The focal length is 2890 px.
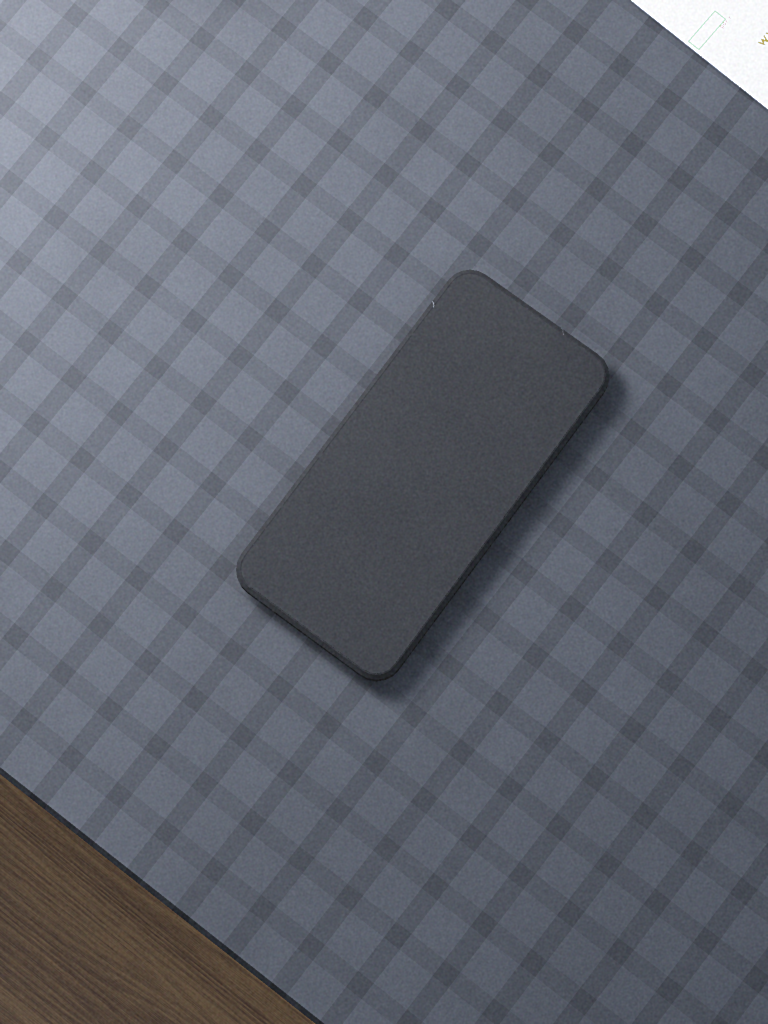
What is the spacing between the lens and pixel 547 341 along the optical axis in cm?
105.0

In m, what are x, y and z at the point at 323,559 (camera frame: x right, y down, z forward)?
(-0.022, 0.017, 1.037)

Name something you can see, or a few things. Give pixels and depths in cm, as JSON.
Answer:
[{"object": "phone", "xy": [422, 475], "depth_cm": 104.2}]

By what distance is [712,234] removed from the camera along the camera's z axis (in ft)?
3.49

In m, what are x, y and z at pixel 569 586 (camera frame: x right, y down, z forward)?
(0.067, 0.027, 1.042)

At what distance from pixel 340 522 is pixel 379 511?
0.048 feet

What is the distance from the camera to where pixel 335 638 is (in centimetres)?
103.1

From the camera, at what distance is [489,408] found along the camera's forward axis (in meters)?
1.05

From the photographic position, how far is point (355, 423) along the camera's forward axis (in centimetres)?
104.6

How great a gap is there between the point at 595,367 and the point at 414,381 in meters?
0.07

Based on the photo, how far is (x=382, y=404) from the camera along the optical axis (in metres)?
1.05

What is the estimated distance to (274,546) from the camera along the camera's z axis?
103.8 centimetres

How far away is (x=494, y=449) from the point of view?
1.04m

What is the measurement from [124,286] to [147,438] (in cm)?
5.8

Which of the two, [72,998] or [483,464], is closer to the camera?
[483,464]

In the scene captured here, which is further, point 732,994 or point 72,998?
point 72,998

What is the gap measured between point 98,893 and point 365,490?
0.76 m
